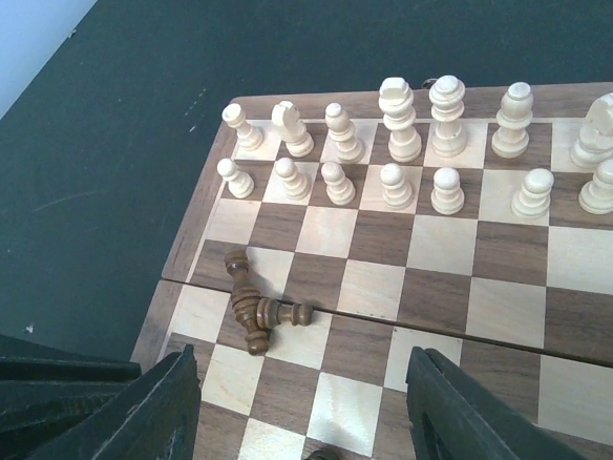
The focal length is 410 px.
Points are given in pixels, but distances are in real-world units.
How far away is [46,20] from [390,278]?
574 mm

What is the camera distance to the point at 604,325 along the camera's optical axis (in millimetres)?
171

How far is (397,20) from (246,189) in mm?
184

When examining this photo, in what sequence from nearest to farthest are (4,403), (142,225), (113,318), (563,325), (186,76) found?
(4,403), (563,325), (113,318), (142,225), (186,76)

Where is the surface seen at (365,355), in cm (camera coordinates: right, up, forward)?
(2.8, -5.9, 19.5)

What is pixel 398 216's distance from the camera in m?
0.220

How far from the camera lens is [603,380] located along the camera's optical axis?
0.535 feet

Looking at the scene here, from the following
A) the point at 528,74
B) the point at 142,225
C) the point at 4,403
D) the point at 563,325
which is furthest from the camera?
the point at 142,225

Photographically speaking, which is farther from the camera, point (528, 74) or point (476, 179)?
point (528, 74)

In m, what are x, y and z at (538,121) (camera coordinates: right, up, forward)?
(0.122, 0.057, 0.218)

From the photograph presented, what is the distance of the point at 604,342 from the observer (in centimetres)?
16.8

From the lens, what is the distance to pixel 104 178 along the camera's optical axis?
0.349m

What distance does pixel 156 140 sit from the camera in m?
0.347

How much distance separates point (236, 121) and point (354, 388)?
0.165 metres

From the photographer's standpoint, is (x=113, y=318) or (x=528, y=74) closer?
(x=528, y=74)

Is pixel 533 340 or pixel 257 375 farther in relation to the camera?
pixel 257 375

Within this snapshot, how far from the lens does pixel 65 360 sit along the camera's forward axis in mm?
181

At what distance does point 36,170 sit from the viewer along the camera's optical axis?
0.389 metres

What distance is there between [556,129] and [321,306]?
15.0cm

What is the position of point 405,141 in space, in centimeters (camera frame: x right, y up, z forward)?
(5.3, 4.7, 22.1)

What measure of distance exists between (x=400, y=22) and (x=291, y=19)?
0.099m

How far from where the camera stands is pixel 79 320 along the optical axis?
291 millimetres

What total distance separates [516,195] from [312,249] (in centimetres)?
10.5
